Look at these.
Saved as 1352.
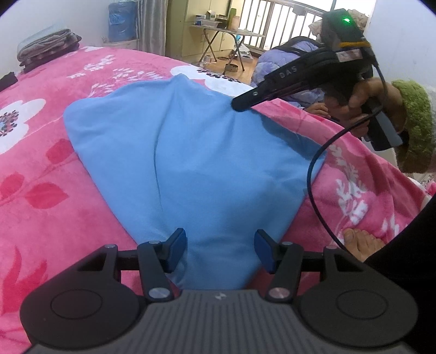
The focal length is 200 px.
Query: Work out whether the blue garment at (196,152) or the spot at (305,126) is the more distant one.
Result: The spot at (305,126).
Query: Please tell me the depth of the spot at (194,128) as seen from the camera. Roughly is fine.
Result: Approximately 0.23 m.
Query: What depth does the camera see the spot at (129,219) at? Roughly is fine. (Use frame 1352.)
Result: Approximately 0.15 m.
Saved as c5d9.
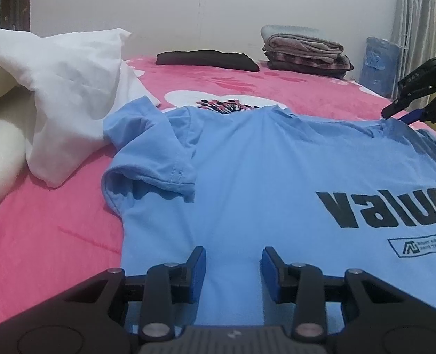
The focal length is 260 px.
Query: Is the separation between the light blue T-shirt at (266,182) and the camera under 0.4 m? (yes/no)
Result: Yes.
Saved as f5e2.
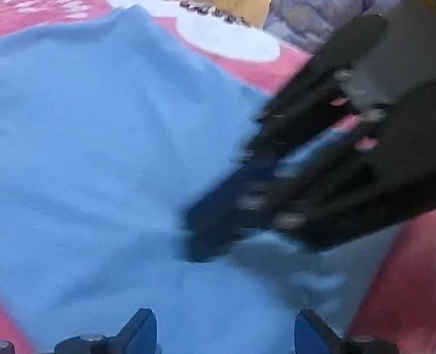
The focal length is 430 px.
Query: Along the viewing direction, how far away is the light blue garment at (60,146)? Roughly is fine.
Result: Approximately 0.23 m.
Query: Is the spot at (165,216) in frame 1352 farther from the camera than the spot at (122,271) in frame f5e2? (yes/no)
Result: No.
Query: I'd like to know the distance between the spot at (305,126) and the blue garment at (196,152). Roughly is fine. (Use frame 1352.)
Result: Approximately 0.21 m.
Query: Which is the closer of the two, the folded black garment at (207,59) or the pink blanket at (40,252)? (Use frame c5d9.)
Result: The pink blanket.
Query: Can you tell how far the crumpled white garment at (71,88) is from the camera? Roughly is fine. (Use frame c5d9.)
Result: Approximately 0.23 m.
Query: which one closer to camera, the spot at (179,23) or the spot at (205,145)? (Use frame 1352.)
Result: The spot at (205,145).
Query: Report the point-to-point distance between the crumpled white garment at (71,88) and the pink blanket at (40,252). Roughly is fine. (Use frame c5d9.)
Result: Approximately 0.17 m.
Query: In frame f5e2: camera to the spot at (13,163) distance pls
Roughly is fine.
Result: Approximately 0.21 m.
